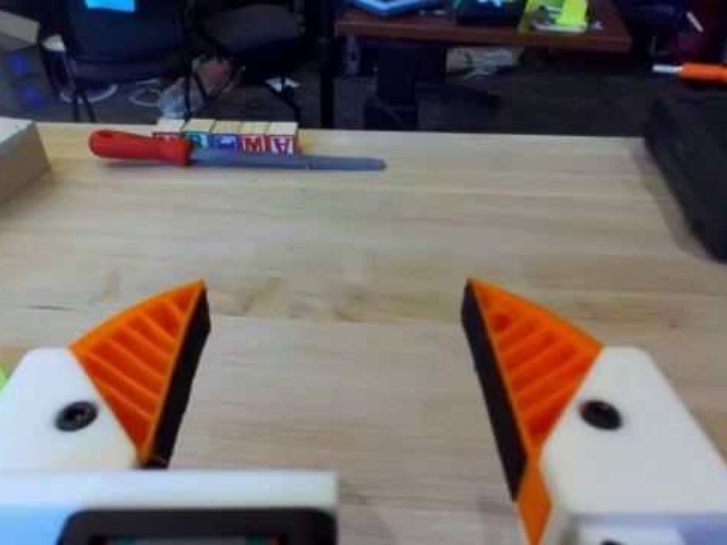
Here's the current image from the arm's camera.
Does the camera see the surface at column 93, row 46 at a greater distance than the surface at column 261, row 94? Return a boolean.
false
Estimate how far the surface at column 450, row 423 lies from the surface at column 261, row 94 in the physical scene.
roughly 2.71m
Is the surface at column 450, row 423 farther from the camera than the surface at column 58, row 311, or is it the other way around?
The surface at column 58, row 311.
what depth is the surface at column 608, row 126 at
Close to 2.63m.
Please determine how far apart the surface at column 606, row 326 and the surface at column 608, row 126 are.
I'd say 2.51m.
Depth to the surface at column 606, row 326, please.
Maybe 0.41m.
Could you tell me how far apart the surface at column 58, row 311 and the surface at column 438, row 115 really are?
I get 2.46m.
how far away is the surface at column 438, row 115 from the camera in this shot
Looks like 2.66m.
